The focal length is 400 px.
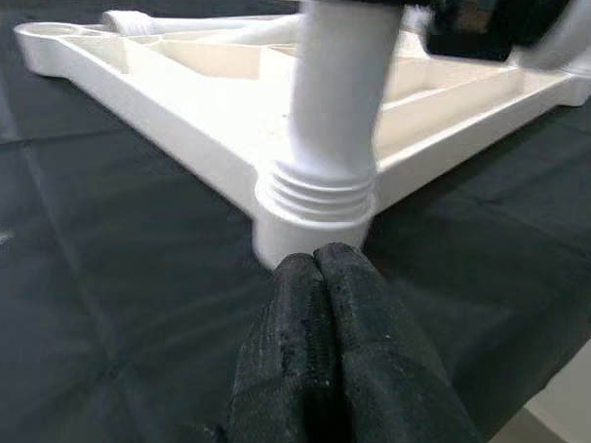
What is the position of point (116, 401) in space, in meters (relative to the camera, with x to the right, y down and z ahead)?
(-0.057, 0.057, 0.124)

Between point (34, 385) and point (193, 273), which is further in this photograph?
point (193, 273)

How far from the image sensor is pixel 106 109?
29.0 centimetres

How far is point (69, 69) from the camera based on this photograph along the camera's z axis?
1.036 ft

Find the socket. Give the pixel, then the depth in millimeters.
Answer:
[314,207], 145 millimeters

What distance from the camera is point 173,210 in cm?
20.5

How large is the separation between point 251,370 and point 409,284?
12.7 cm

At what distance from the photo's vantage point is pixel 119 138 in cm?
25.9

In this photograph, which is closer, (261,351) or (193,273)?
(261,351)

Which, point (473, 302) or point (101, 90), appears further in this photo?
point (101, 90)

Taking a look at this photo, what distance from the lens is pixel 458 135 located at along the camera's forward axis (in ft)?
0.761

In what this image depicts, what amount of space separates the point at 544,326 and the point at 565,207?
10.3cm

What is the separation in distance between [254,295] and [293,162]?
6.0 centimetres

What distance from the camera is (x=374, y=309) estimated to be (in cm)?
6.8

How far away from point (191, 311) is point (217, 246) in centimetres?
3.9

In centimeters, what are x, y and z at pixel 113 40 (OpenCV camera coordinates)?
(-15.1, -15.1, 32.7)

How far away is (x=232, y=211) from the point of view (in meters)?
0.206

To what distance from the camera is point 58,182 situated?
8.45 inches
